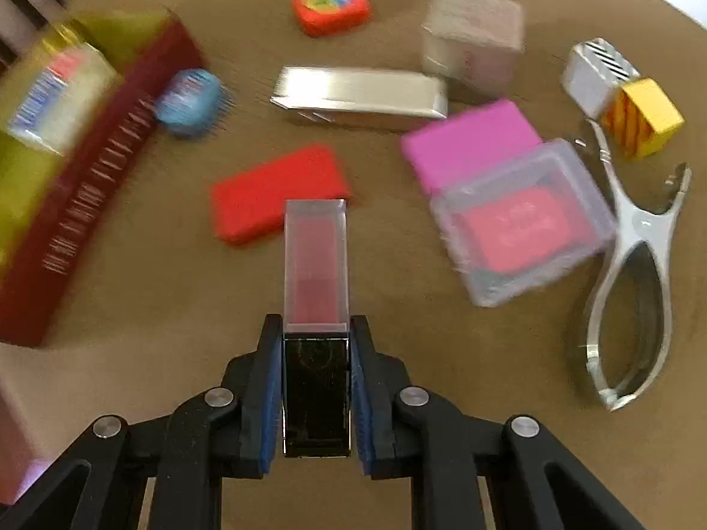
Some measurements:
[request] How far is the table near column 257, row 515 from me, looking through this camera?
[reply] 12.7 centimetres
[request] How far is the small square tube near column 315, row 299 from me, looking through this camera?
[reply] 10.5 centimetres
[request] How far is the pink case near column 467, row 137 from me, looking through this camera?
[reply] 15.3 centimetres
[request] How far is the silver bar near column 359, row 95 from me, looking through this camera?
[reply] 17.6 centimetres
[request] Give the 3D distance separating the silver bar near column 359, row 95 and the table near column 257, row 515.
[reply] 20.6 centimetres
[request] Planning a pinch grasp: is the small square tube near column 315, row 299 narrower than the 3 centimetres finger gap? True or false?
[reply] True
